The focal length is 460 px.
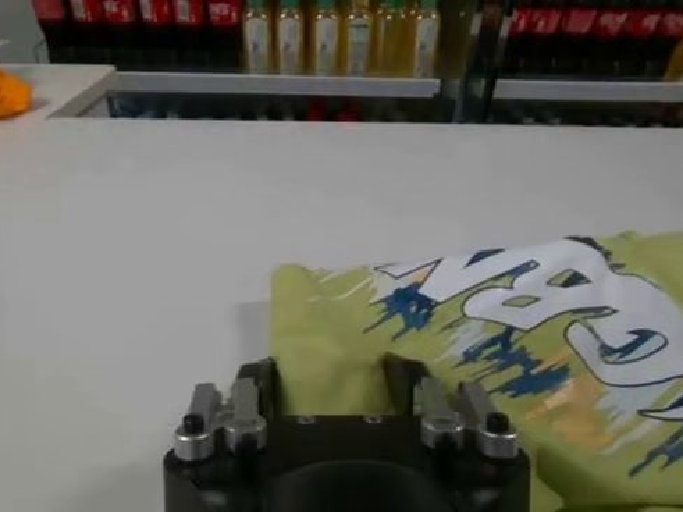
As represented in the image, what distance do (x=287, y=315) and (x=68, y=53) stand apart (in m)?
1.007

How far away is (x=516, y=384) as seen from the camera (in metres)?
0.245

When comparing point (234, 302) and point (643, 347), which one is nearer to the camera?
point (643, 347)

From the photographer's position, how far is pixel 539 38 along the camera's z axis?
1044 millimetres

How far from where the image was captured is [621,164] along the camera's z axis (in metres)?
0.507

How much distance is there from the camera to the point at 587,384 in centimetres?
22.0

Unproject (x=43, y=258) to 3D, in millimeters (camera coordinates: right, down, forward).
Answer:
(-209, 1, 303)

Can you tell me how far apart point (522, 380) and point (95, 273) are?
0.879 ft

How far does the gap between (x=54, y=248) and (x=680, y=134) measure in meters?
0.702

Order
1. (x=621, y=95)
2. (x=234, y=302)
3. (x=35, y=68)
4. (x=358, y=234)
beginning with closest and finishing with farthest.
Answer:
(x=234, y=302)
(x=358, y=234)
(x=35, y=68)
(x=621, y=95)

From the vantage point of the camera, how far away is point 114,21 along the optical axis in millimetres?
911

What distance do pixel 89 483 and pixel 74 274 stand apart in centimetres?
15.5

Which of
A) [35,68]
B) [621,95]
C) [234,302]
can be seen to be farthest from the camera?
[621,95]

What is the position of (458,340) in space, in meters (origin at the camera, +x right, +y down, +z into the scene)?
(0.063, 0.046, 0.255)

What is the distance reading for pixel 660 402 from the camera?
212 millimetres

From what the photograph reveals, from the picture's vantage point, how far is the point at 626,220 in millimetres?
409

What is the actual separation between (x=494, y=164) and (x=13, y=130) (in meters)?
0.526

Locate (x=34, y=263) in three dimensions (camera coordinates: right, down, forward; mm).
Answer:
(-211, 5, 296)

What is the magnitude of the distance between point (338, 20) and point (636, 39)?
664 millimetres

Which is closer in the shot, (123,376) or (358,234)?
(123,376)

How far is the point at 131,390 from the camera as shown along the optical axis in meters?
0.222

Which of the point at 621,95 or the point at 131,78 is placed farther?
the point at 621,95

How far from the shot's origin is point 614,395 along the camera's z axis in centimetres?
21.5
